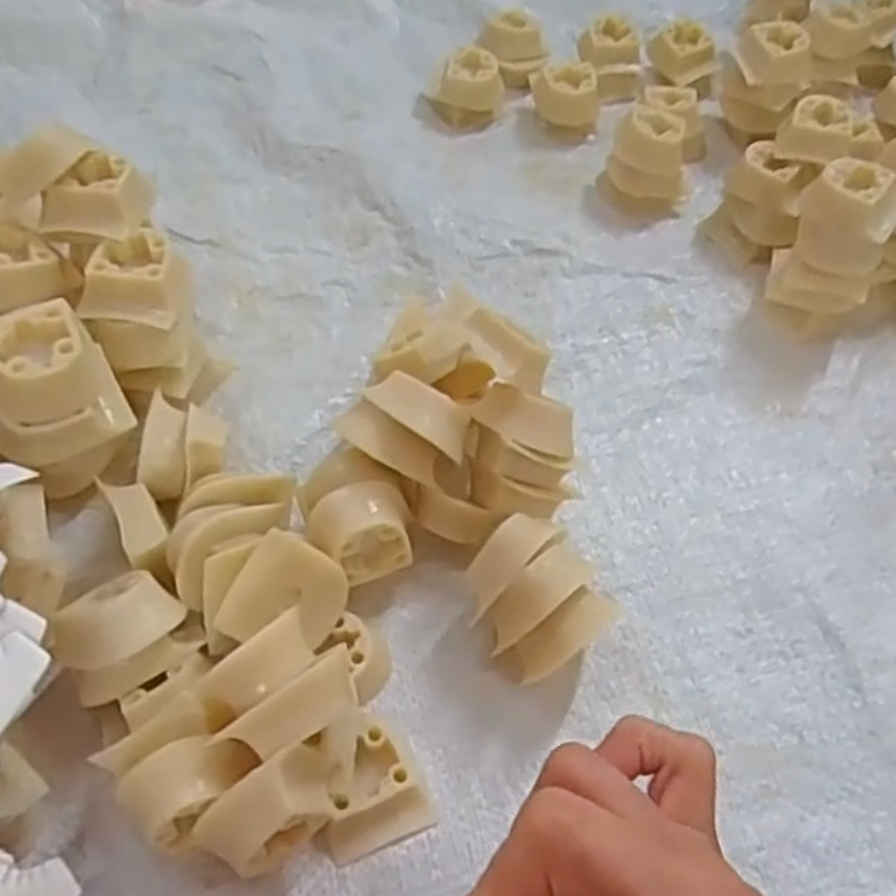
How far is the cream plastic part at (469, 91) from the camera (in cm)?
51.9
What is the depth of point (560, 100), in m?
0.506
